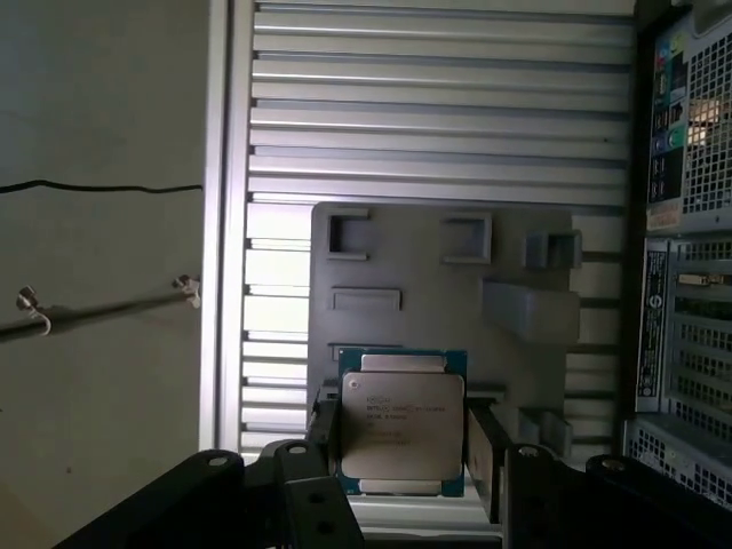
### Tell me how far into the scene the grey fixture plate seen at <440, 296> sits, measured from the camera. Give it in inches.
14.9 in

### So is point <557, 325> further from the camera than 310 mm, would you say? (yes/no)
no

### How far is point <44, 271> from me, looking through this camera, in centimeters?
122.6 cm

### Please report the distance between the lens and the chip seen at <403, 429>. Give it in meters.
0.157 m

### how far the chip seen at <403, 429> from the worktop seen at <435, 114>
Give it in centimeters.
29.7 cm

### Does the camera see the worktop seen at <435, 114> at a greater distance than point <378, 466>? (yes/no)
yes

